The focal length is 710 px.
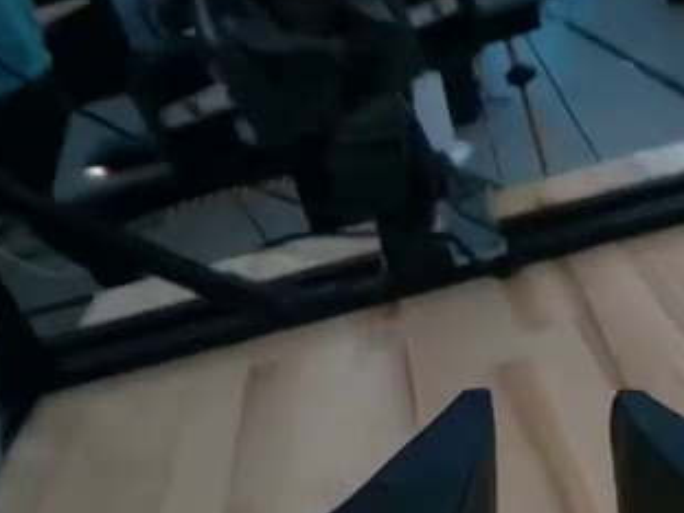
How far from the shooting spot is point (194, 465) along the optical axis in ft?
1.779

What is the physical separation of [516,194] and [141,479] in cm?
46.5

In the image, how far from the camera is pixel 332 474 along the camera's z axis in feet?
1.596

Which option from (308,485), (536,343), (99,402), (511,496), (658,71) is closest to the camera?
(511,496)

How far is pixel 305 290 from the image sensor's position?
0.681 metres

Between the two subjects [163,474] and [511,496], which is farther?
[163,474]

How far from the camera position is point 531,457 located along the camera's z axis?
17.29 inches

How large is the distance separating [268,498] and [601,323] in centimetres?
28.2

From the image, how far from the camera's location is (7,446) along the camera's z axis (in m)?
0.640

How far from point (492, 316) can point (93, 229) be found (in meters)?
0.331

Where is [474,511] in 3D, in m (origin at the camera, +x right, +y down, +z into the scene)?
(0.014, 0.027, 0.073)

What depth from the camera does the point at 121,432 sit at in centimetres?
60.9

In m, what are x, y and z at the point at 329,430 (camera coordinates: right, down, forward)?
(-0.007, 0.128, 0.527)

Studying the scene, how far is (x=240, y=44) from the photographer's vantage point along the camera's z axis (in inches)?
14.43

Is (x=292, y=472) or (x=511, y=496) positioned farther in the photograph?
(x=292, y=472)

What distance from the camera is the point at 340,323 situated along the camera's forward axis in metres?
0.658

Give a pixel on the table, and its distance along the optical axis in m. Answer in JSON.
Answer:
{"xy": [301, 426], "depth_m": 0.543}

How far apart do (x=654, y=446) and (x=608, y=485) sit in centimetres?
36.1
